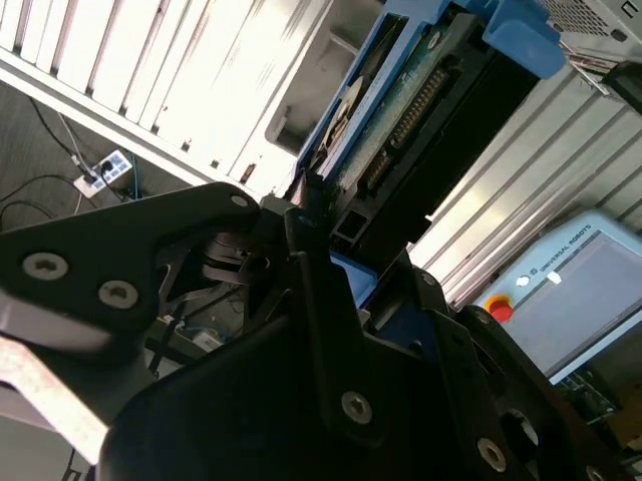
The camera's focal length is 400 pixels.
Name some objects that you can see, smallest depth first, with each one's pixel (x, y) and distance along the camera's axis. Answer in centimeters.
- blue plastic holder: [519, 29], 9.1 cm
- blue plastic holder: [362, 281], 12.6 cm
- white power strip: [120, 164], 137.0 cm

